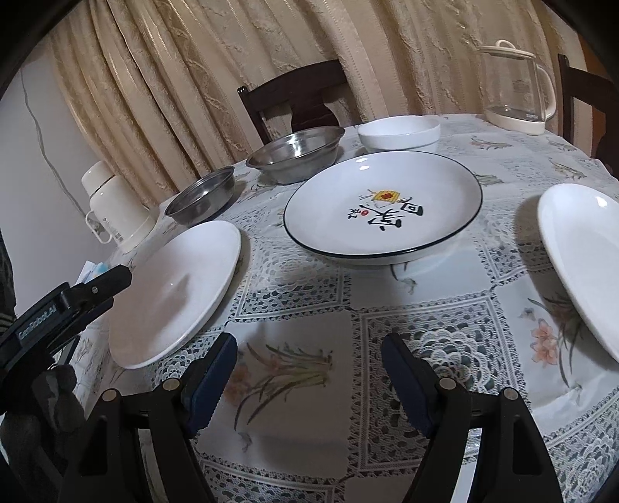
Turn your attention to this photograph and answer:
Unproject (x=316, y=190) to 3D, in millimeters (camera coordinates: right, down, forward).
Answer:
(5, -86, 243)

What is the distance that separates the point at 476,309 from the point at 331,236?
5.29 inches

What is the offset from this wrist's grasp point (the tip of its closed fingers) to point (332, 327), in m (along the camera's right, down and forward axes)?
(0.013, 0.000, 0.024)

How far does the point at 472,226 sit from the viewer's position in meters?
0.167

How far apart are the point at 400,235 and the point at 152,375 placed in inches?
10.19

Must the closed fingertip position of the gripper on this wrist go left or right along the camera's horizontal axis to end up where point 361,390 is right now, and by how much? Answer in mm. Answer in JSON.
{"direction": "right", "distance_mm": 27}

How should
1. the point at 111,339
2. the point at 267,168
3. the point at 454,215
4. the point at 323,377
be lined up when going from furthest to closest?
the point at 267,168
the point at 111,339
the point at 454,215
the point at 323,377

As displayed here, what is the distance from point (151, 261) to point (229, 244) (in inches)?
5.96

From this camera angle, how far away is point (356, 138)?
0.418m

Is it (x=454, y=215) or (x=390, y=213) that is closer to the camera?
(x=454, y=215)

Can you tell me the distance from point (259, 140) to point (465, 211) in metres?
0.794

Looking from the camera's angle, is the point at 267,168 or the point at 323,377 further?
the point at 267,168

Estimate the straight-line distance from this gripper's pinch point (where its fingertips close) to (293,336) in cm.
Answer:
3.4

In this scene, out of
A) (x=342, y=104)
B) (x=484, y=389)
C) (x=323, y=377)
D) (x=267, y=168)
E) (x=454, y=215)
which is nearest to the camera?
(x=484, y=389)

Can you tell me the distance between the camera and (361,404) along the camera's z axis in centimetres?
11.2

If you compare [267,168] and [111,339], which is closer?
[111,339]

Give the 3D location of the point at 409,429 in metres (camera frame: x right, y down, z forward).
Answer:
(0.049, 0.079, 0.093)

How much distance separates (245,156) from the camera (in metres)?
0.814

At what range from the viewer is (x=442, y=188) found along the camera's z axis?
0.643 ft

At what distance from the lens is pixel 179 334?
19.5 centimetres

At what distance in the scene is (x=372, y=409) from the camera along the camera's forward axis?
10.9 centimetres

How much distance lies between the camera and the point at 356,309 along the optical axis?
0.155m

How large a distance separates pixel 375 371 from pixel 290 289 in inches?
3.63

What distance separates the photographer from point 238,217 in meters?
0.331

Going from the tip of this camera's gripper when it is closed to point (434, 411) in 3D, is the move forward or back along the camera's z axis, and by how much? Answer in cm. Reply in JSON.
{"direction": "back", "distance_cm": 6.9}

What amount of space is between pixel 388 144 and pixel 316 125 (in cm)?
55.6

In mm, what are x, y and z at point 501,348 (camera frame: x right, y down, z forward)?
(109, 44, 99)
